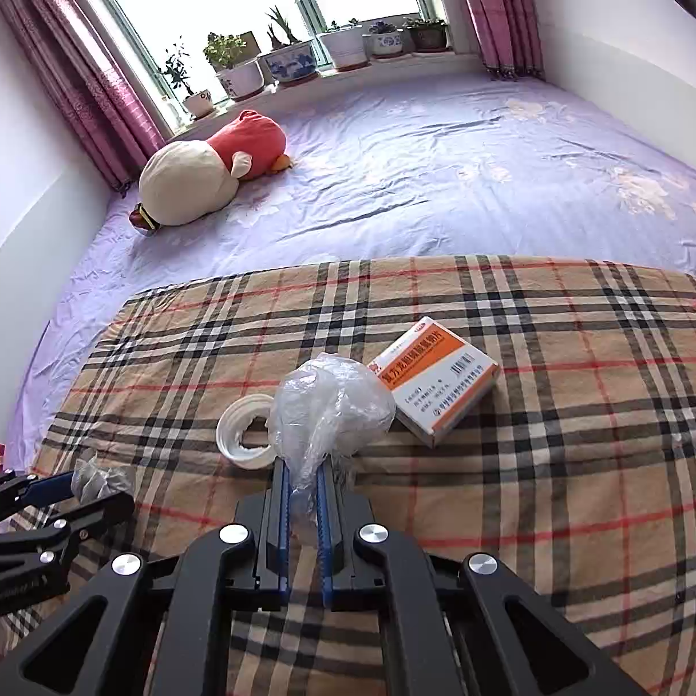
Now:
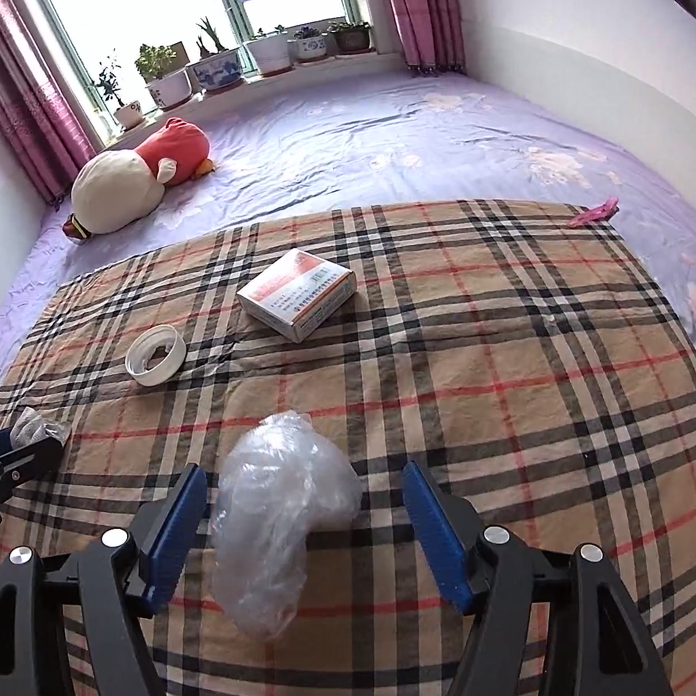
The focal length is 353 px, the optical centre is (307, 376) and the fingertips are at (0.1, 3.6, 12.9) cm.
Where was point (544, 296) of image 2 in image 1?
[674, 407]
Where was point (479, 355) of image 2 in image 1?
[614, 485]
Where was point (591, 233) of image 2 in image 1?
out of view
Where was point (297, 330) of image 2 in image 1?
[435, 438]
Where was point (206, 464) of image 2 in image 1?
[319, 585]
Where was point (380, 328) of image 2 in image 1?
[522, 439]
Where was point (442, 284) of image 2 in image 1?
[583, 385]
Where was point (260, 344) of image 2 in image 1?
[385, 440]
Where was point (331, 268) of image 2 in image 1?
[473, 356]
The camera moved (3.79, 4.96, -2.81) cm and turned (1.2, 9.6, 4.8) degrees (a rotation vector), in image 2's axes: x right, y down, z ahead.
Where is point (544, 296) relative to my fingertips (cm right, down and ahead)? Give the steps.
Same point in image 1: (674, 407)
Lens distortion: too large to triangulate
Estimated depth ≈ 16.5 cm
Right of the camera ≈ 13.6 cm
Down from the camera ≈ -4.6 cm
Offset = (right, down, depth) - fingertips = (13.6, -4.6, 16.5) - (0.1, 3.6, 12.9) = (13.5, -8.2, 3.6) cm
Between the fingers? no
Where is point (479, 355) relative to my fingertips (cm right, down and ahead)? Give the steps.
Same point in image 1: (614, 485)
Lens distortion: too large to triangulate
Estimated depth ≈ 15.5 cm
Right of the camera ≈ 8.3 cm
Down from the camera ≈ -1.0 cm
Offset = (right, down, depth) - fingertips = (8.3, -1.0, 15.5) - (0.1, 3.6, 12.9) = (8.2, -4.6, 2.6) cm
Between the fingers? no
